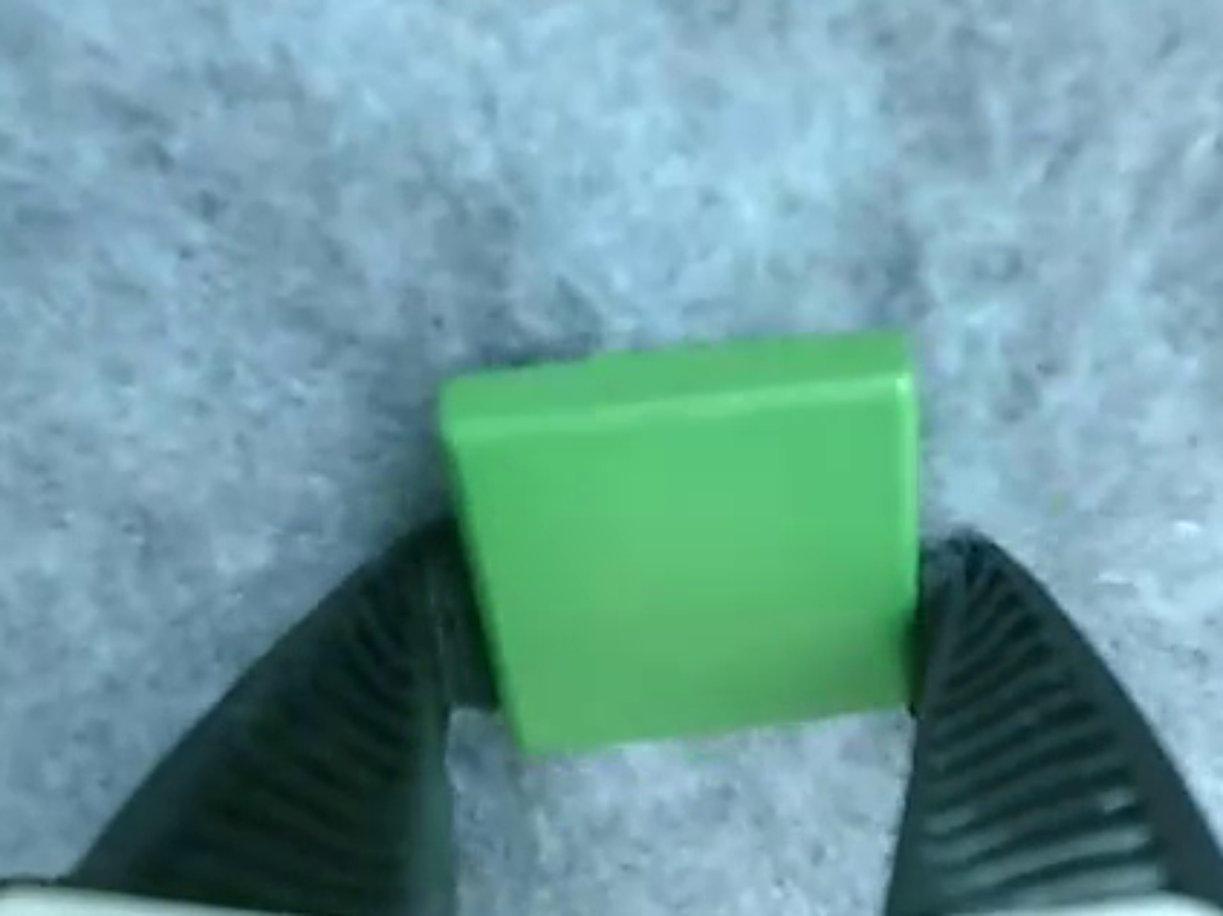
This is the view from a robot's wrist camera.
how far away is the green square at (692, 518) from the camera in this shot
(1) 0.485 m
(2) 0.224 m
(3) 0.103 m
(3)
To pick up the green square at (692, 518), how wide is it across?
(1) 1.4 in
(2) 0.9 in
(1)
